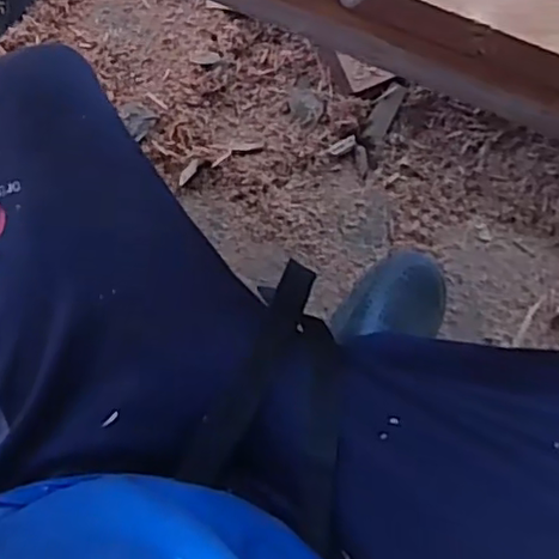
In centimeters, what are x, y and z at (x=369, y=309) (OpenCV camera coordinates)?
(9.2, 2.6, 83.6)

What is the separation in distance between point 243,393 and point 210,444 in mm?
40

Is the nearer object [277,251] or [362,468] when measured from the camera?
[362,468]

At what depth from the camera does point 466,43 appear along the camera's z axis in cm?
32.5

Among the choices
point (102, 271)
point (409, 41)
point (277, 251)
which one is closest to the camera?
point (409, 41)

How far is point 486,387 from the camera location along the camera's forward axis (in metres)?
0.518

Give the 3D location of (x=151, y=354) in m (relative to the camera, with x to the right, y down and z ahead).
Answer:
(-0.092, 0.052, 0.497)

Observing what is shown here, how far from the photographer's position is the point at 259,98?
82.6cm

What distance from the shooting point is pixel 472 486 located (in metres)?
0.491

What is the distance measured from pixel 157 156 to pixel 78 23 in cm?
18.7

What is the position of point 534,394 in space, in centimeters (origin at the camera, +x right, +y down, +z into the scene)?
(15.3, 6.5, 51.0)

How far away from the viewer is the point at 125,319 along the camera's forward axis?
0.493m

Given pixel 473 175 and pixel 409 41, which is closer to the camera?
pixel 409 41

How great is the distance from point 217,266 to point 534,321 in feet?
1.848

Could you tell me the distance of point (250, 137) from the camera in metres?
0.826

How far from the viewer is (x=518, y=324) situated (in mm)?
954

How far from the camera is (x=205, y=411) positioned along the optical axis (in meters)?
0.502

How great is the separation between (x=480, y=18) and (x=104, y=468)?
0.365 metres

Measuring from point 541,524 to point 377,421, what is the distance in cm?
10.0

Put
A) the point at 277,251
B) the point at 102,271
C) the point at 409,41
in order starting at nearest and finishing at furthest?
the point at 409,41 < the point at 102,271 < the point at 277,251

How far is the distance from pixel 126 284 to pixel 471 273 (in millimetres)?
556

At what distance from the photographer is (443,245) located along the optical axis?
920 mm

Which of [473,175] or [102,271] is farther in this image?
[473,175]
